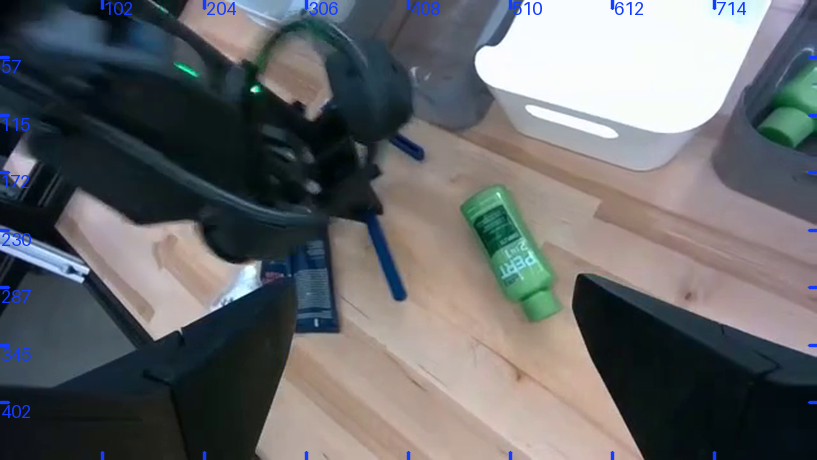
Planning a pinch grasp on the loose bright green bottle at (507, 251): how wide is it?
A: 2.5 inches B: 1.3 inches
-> B
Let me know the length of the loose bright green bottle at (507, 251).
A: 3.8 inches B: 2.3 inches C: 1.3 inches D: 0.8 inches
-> A
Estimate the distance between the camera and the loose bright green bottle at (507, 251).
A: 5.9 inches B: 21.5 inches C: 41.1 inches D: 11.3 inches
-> D
